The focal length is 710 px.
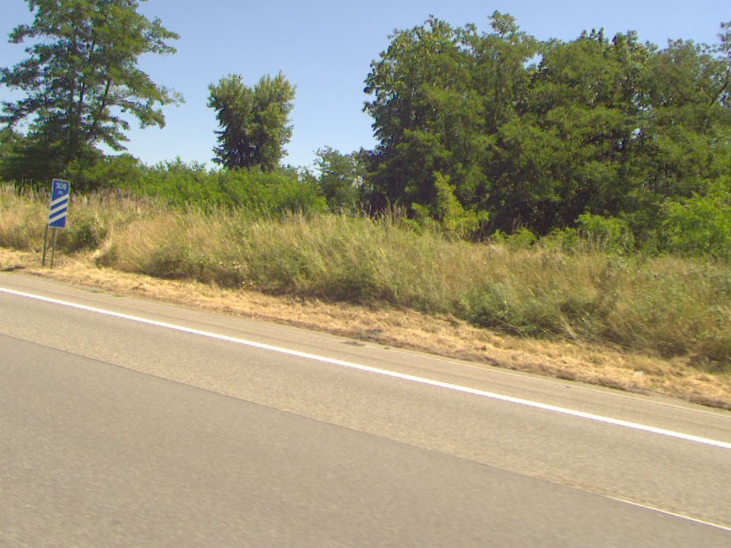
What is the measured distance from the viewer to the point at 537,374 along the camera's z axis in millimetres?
13513

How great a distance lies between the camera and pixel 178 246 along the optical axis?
21.8 meters

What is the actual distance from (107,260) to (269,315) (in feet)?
27.1

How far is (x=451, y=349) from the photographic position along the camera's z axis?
14.9m

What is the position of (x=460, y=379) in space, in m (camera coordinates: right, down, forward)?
(1.58, 1.67, 11.66)

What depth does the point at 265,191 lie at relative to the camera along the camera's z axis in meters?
41.8

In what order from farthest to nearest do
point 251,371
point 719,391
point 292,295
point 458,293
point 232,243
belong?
point 232,243 → point 292,295 → point 458,293 → point 719,391 → point 251,371

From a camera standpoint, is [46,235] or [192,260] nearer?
[192,260]

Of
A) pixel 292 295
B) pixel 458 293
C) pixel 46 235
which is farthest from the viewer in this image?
pixel 46 235

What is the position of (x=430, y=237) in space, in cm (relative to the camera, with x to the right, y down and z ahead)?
(191, -104, 2094)

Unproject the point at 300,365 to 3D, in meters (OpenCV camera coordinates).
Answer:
(-0.98, 1.34, 10.80)

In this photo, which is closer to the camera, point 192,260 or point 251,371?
point 251,371

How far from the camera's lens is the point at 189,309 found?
715 inches

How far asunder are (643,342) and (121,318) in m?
10.6

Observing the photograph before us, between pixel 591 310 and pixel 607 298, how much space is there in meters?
0.43

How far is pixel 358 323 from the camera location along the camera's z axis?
54.8 ft

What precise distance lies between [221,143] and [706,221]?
205ft

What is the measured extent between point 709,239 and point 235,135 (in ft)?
197

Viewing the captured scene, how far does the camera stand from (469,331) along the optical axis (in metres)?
15.9

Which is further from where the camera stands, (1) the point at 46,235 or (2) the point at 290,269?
(1) the point at 46,235

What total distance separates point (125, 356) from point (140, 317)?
5566 millimetres

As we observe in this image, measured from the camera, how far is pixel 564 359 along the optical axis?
14391mm

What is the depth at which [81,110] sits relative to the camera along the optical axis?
42.1m
